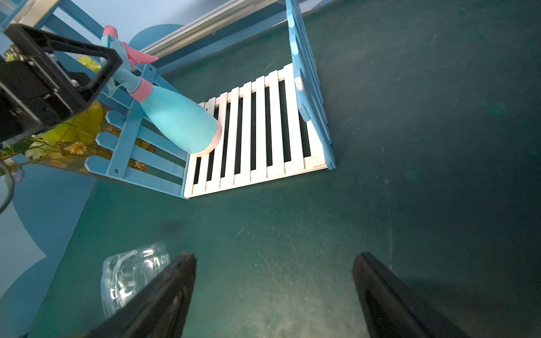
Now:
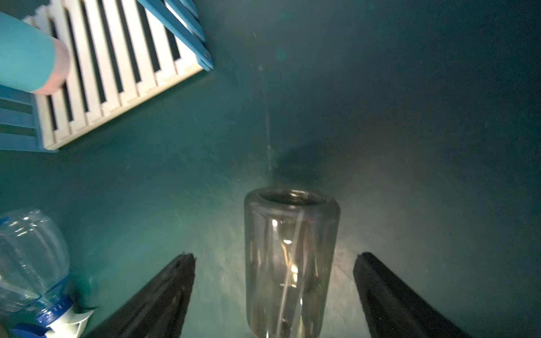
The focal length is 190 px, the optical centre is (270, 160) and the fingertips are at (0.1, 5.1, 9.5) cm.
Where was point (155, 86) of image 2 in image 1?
[282, 173]
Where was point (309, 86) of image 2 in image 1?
[447, 214]
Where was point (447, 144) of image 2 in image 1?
out of view
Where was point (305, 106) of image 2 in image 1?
[441, 235]
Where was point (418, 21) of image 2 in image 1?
out of view
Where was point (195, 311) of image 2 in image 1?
out of view
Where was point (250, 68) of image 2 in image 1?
[375, 178]
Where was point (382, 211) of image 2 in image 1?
out of view
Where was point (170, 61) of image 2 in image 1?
[300, 156]
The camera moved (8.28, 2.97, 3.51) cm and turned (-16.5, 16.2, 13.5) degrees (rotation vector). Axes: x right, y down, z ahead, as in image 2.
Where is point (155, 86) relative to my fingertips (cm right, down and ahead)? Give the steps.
Match in image 1: (282, 173)
Lens distortion: small
Corrected for the turn = (282, 173) rotated by (16.5, -16.2, -13.5) degrees = (223, 121)
Disparity in x = 223 − 155 = 68 px
Pixels from centre = 223 − 270 = -47 px
Depth = (focal length × move right − pixels from centre × move ahead) / disparity = (190 × 8.28 − (-47) × 3.51) / 68 = (1573.2 − (-164.97)) / 68 = 1738.17 / 68 = 25.6 cm
Right of the camera ≈ -15.6 cm
Down from the camera ≈ -9.2 cm
Offset = (right, down, depth) − fingertips = (-15.6, -9.2, 25.6) − (0.1, 5.1, 9.5) = (-15.7, -14.3, 16.1) cm
If I closed now, would that point be between the fingertips? no
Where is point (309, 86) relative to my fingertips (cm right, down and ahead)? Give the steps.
Match in image 1: (447, 214)
Lens distortion: small
Corrected for the turn = (447, 214) rotated by (16.5, -16.2, -13.5) degrees = (365, 125)
Disparity in x = 365 − 309 = 56 px
Pixels from centre = 365 − 270 = 95 px
Depth = (focal length × move right − pixels from centre × move ahead) / disparity = (190 × 8.28 − 95 × 3.51) / 56 = (1573.2 − 333.45) / 56 = 1239.75 / 56 = 22.1 cm
Right of the camera ≈ 4.6 cm
Down from the camera ≈ -8.0 cm
Offset = (right, down, depth) − fingertips = (4.6, -8.0, 22.1) − (0.1, 5.1, 9.5) = (4.5, -13.1, 12.6) cm
If I closed now, would that point be between the fingertips? no
